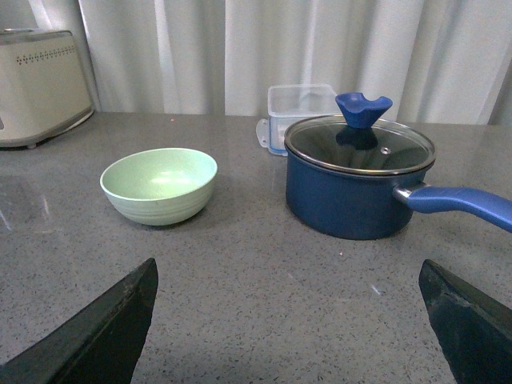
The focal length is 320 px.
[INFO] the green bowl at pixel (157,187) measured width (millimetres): 122
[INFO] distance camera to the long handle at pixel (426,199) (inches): 11.1
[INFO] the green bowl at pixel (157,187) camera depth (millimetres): 429
